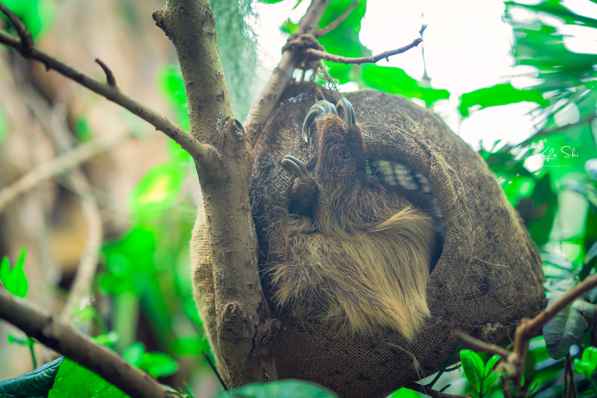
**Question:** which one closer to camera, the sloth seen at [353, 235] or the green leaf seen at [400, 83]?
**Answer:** the sloth

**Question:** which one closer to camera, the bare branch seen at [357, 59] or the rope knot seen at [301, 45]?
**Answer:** the bare branch

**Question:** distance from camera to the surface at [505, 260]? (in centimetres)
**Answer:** around 58.1 cm

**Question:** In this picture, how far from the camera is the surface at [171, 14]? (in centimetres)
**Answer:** around 49.7 cm

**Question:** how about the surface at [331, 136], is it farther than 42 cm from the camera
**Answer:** yes

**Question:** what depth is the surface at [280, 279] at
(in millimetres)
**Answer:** around 545 mm

